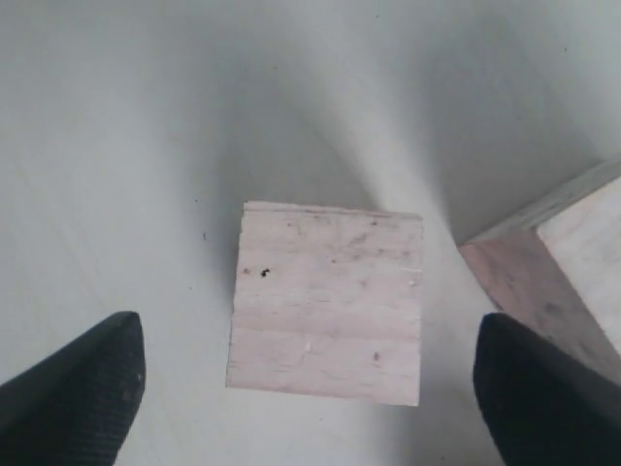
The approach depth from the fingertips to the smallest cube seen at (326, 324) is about 0.029 metres.
